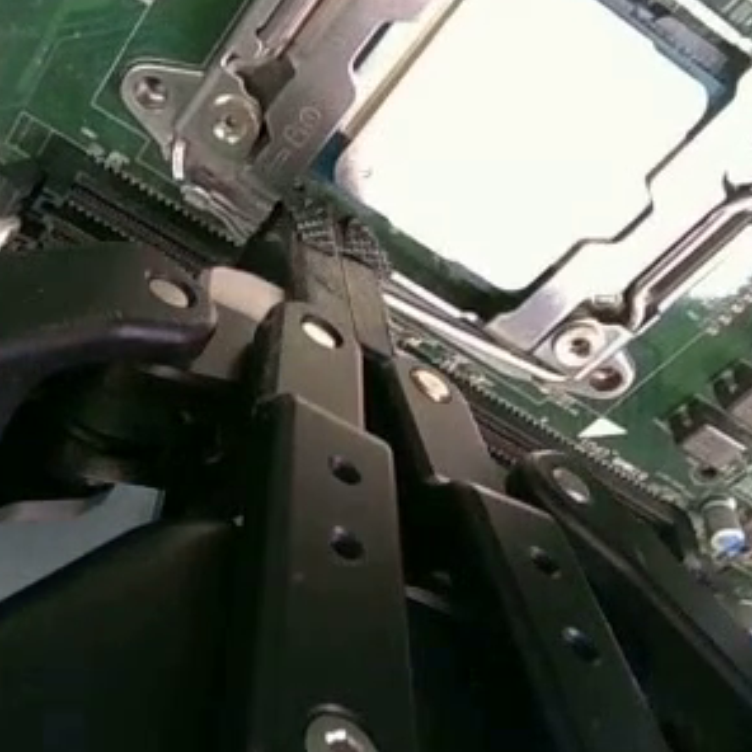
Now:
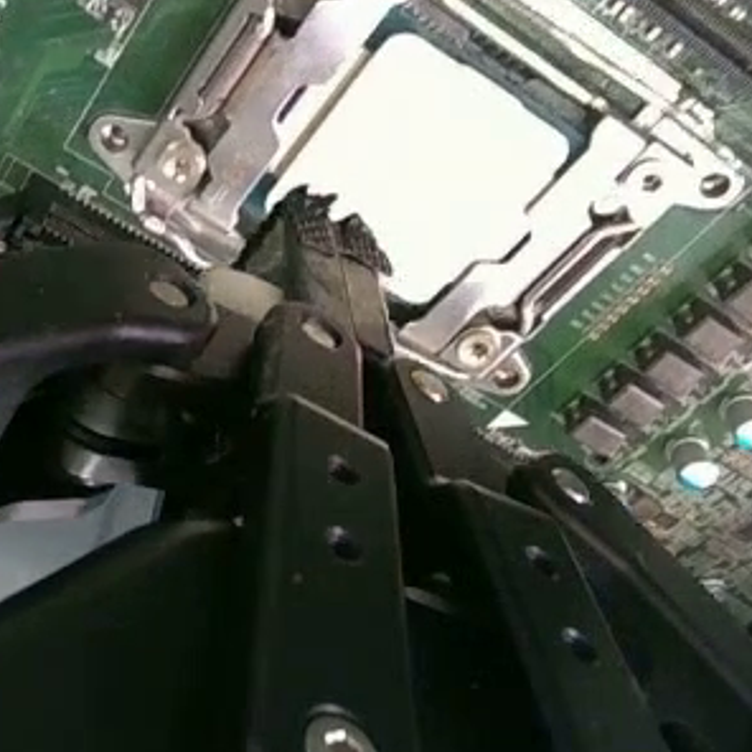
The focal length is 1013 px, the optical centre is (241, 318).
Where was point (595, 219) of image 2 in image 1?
[729, 190]
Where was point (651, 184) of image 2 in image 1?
out of view
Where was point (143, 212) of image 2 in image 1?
[184, 181]
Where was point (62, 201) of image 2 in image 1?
[88, 170]
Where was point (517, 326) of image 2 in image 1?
[624, 318]
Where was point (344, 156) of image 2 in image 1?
[429, 113]
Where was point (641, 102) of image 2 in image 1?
out of view
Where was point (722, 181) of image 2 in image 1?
out of view
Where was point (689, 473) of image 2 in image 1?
out of view
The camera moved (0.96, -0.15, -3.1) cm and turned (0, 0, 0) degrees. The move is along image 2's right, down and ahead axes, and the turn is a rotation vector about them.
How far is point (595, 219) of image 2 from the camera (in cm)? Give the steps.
In image 1: (729, 190)
Lens distortion: small
Without the rotation = (729, 190) rotated by (0, 0, 0) degrees = (729, 190)
Disparity in x = 729 - 595 = 134 px
Pixels from centre = 729 - 241 = 488 px
Depth = (focal length * move right - pixels from centre * move ahead) / disparity = (1013 * 0.96 - 488 * (-3.1)) / 134 = (972.48 - (-1512.8)) / 134 = 2485.28 / 134 = 18.5 cm
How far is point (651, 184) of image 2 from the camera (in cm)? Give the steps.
In image 1: out of view, so can't triangulate
Estimated depth: about 17.7 cm
